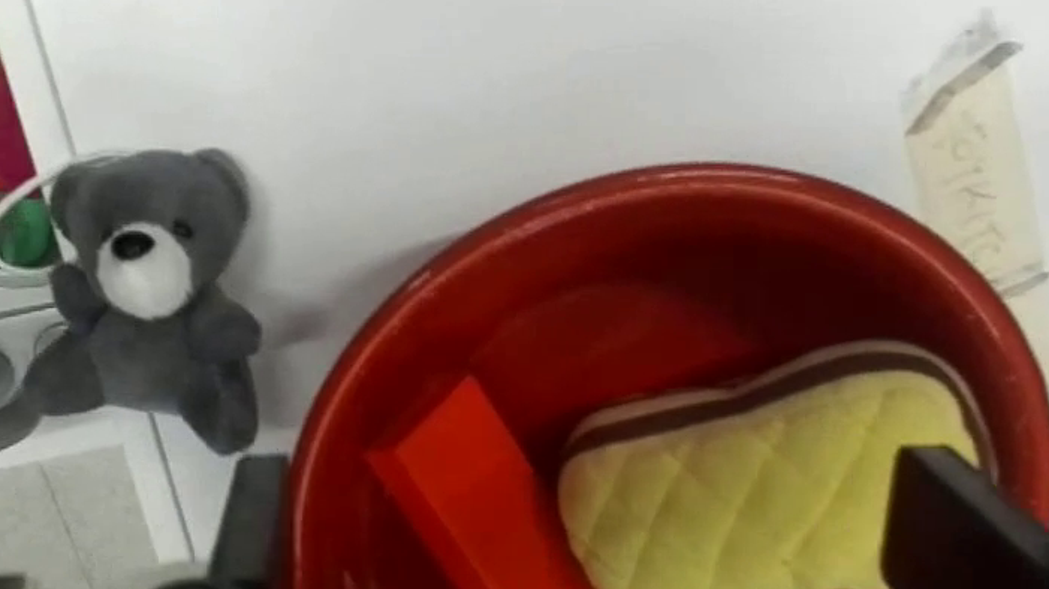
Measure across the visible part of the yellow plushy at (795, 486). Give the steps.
True span ≈ 8.8 cm
Edges: (568, 549), (988, 434)
Apparent span = √((988 - 568)² + (549 - 434)²) = 435 px
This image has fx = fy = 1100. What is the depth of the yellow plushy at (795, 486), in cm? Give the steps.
Depth = focal length · true span / apparent span = 1100 · 8.8 / 435 = 22.3 cm
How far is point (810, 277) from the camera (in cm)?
24.2
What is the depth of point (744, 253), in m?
0.244
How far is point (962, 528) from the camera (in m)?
0.141
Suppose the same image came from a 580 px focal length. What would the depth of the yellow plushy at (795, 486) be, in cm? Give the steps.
Depth = focal length · true span / apparent span = 580 · 8.8 / 435 = 11.7 cm
